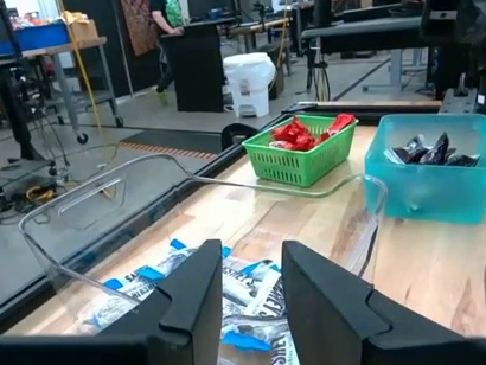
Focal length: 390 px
Which direction, left or right, aligns the end effector with the green basket @ column 294, row 167?
a: left
b: right
=> b
The green basket @ column 294, row 167 — how far ahead of the fingertips along the approach axis?
a: 26.2 inches
b: 44.1 inches
c: 74.1 inches
d: 15.6 inches
=> d
